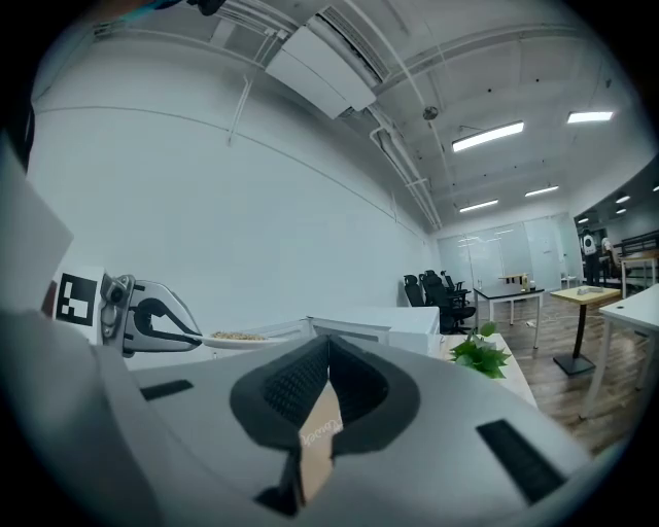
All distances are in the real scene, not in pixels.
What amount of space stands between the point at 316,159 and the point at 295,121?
1.459 ft

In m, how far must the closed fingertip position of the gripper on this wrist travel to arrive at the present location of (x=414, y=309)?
0.56

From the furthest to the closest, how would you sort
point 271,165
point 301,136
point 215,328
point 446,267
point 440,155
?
point 446,267 → point 440,155 → point 301,136 → point 271,165 → point 215,328

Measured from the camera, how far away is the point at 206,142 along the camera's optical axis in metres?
0.64

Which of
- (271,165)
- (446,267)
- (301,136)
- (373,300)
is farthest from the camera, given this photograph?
(446,267)

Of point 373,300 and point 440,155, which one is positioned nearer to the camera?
point 373,300

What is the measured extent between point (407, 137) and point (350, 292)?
9.815 ft

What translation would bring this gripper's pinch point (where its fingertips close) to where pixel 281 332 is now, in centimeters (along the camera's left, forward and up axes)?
(15.6, 39.3, -19.5)

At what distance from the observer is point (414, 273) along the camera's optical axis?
2.97 meters

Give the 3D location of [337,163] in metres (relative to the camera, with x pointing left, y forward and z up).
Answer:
(-0.094, 1.549, 1.089)

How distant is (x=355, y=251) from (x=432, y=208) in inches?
126.00

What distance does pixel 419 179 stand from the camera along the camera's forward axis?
227.4 cm

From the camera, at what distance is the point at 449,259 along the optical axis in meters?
4.32

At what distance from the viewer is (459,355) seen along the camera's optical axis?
1.037 feet

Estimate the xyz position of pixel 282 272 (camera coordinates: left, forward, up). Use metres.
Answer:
(0.285, 0.938, -0.066)

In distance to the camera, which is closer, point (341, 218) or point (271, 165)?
point (271, 165)

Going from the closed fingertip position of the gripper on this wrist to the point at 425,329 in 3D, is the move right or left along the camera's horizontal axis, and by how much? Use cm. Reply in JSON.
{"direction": "right", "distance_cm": 23.5}

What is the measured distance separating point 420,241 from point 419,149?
7.232 ft

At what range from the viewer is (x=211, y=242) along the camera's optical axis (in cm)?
66.5

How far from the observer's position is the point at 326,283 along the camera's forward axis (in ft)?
3.93

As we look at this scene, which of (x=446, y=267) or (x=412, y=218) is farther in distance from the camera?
(x=446, y=267)

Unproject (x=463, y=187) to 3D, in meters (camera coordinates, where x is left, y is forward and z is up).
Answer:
(-3.956, 3.442, 2.163)

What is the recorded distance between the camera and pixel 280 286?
916 mm

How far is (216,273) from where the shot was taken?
66.8 centimetres

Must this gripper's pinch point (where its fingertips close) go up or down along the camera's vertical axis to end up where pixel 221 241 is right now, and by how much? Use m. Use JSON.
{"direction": "up", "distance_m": 0.157}

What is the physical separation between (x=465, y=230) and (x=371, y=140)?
4184 millimetres

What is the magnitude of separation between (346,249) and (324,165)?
2.834 feet
